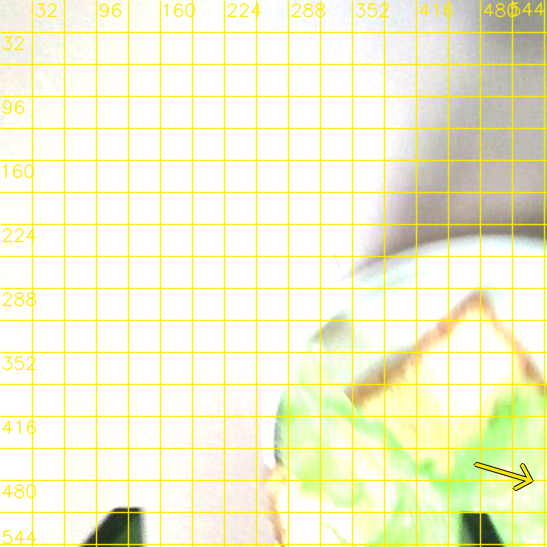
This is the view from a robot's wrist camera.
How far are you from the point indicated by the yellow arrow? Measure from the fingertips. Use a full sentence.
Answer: The point indicated by the yellow arrow sits 5.3 inches from the gripper's fingertips.
